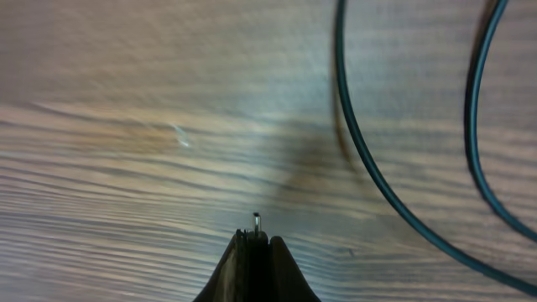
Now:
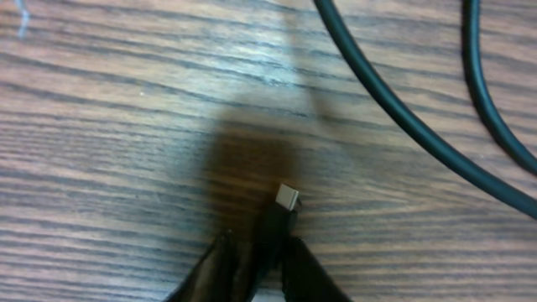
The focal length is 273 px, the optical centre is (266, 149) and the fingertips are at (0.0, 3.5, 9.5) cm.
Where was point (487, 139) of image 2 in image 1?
[489, 212]
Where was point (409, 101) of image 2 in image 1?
[426, 186]
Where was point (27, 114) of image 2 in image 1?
[185, 197]
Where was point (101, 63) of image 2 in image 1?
[226, 167]
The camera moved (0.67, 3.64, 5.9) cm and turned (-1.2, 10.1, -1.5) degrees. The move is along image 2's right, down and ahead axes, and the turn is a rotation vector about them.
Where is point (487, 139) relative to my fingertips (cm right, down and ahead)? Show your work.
Match in image 1: (489, 212)
Lens distortion: small
Corrected for the turn = (489, 212) rotated by (1.2, -10.1, 1.5) degrees = (416, 204)
Shift in x = 416 - 487 = -71 px
Pixels from centre = 416 - 266 = 150 px
Depth = (focal length * move right - pixels from centre * move ahead) / shift = (273 * 0.67 - 150 * 5.9) / (-71) = (182.91 - 885) / (-71) = -702.09 / (-71) = 9.9 cm
Right of the camera = (x - centre x) * depth / focal length = (487 - 266) * 9.9 / 273 = 8.0 cm
Down from the camera = (y - centre y) * depth / focal length = (139 - 149) * 9.9 / 273 = -0.4 cm
Offset = (right, down, depth) - fingertips = (8.0, -0.4, 9.9) - (0.0, 3.5, 9.5) = (8.0, -3.9, 0.4) cm
Is that point where the fingertips would close? no
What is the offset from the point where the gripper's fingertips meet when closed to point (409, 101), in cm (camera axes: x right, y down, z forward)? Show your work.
Match in image 1: (426, 186)
Lens distortion: small
Corrected for the turn = (426, 186) rotated by (1.2, -10.1, 1.5) degrees = (366, 181)
Shift in y = 181 - 101 = 80 px
Pixels from centre = 181 - 149 = 32 px
Depth = (focal length * move down - pixels from centre * move ahead) / shift = (273 * 3.64 - 32 * 5.9) / 80 = (993.72 - 188.8) / 80 = 804.92 / 80 = 10.1 cm
Right of the camera = (x - centre x) * depth / focal length = (409 - 266) * 10.1 / 273 = 5.3 cm
Down from the camera = (y - centre y) * depth / focal length = (101 - 149) * 10.1 / 273 = -1.8 cm
Offset = (right, down, depth) - fingertips = (5.3, -1.8, 10.1) - (0.0, 3.5, 9.5) = (5.3, -5.3, 0.6) cm
Is that point where the fingertips would close? no
